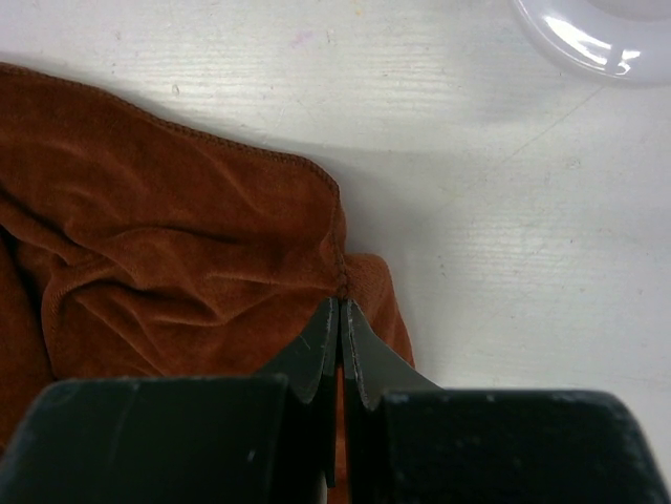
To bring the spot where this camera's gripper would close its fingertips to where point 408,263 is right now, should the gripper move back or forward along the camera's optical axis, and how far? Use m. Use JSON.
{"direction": "forward", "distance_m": 0.080}

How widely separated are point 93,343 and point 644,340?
1.106 ft

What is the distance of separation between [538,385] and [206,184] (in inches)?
8.81

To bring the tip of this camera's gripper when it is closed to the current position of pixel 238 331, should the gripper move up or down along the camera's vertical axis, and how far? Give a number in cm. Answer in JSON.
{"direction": "down", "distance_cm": 2.7}

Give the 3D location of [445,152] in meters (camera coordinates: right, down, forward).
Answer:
(0.051, -0.053, 0.207)

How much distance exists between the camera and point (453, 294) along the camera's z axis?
23.0 cm

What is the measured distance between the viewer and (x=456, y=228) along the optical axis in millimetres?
218

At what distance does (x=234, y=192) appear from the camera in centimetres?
23.0

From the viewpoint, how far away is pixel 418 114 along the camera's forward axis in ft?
0.668

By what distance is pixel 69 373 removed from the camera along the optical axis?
286 mm

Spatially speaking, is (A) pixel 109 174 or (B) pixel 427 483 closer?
(B) pixel 427 483

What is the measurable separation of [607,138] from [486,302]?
3.92 inches

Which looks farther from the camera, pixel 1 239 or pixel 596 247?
pixel 1 239

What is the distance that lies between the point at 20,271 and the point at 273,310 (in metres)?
0.179

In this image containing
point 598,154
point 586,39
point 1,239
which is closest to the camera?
point 586,39

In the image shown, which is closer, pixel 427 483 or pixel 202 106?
pixel 427 483

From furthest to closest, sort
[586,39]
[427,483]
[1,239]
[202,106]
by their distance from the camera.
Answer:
[1,239] → [202,106] → [586,39] → [427,483]

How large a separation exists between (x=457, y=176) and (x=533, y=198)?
3.9 centimetres

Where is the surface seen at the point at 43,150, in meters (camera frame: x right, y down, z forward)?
(-0.176, -0.063, 0.239)

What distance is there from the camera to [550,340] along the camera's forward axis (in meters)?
0.228

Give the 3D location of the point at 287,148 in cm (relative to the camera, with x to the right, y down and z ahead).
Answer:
(-3.0, -5.9, 22.1)

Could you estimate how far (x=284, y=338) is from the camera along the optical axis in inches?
10.13

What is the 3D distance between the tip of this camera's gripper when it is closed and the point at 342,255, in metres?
0.073

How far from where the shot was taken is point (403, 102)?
203 mm

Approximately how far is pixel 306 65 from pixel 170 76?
0.076 meters

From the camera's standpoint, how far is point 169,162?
23.1cm

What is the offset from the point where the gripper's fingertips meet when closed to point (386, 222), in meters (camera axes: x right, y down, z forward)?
(0.024, -0.038, 0.075)
